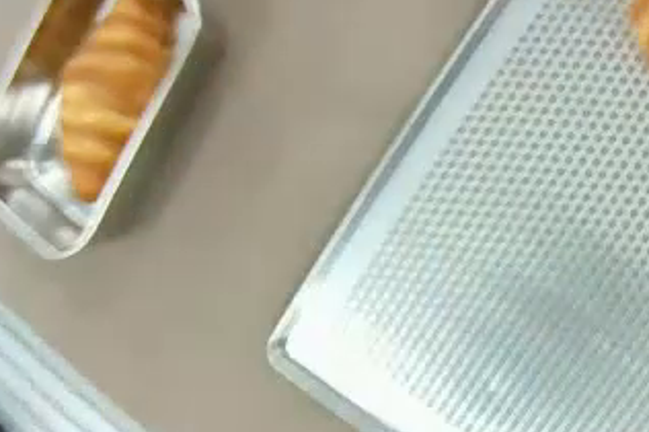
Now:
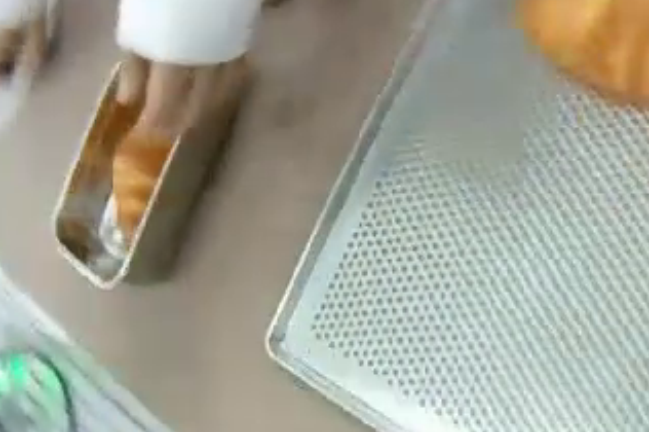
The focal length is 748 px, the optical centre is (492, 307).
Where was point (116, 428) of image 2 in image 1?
[9, 357]
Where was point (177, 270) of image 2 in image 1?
[136, 228]
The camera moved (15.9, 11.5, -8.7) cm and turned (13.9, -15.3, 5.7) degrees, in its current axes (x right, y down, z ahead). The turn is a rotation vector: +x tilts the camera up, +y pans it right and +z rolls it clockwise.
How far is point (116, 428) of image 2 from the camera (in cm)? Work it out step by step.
Match in image 1: (9, 357)
Lens distortion: too large to triangulate
Depth by eye ~ 80.0 cm
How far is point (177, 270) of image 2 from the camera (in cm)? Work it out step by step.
Match in image 1: (136, 228)
Lens distortion: too large to triangulate
Depth by eye ~ 59.6 cm
